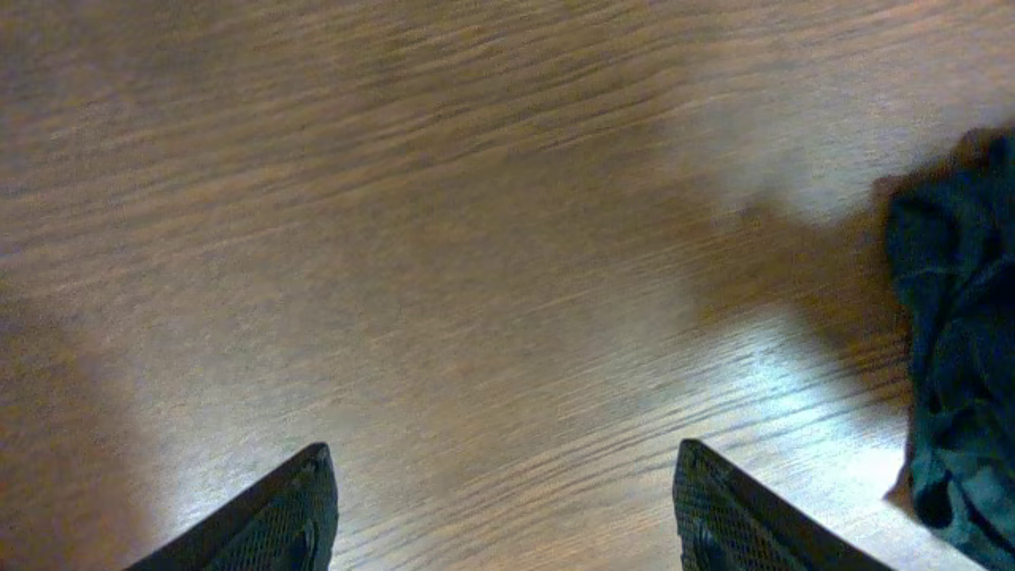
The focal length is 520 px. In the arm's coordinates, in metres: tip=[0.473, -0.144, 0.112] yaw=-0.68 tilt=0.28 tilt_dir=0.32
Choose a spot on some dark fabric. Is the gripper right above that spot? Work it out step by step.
Dark fabric: at (949, 238)
Going straight down, the gripper lands at: (461, 306)
Gap right in the picture ~ 0.217 m
Gap up in the picture ~ 0.028 m
Picture right, in the arm's axes = (cos(yaw), sin(yaw)) = (cos(-0.68), sin(-0.68)) = (0.778, -0.629)
Picture up, in the arm's axes = (-sin(yaw), cos(yaw)) = (0.629, 0.778)
Move = gap right * picture right + gap up * picture up = 0.217 * (0.778, -0.629) + 0.028 * (0.629, 0.778) = (0.186, -0.115) m
Target = tip + move = (0.473, -0.144) + (0.186, -0.115) = (0.659, -0.259) m
Length of the move = sqrt(0.186**2 + (-0.115)**2) = 0.219 m
Lined up (within 0.02 m)? 0.219 >= 0.02, so no
